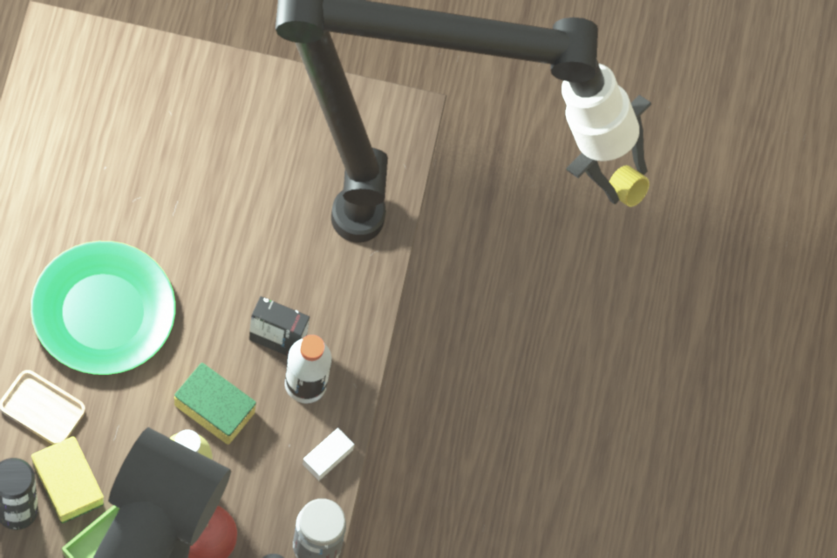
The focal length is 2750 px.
Query: Depth to the box at (x=328, y=454), please. Answer in centimeters.
Result: 349 cm or so.
Query: Depth to the plate at (x=103, y=307), please. Answer in centimeters.
Result: 356 cm or so.
Query: Depth to the jar at (x=319, y=530), please. Answer in centimeters.
Result: 337 cm or so.
Query: Depth to the spot at pixel (x=109, y=3), please. Answer in centimeters.
Result: 461 cm or so.
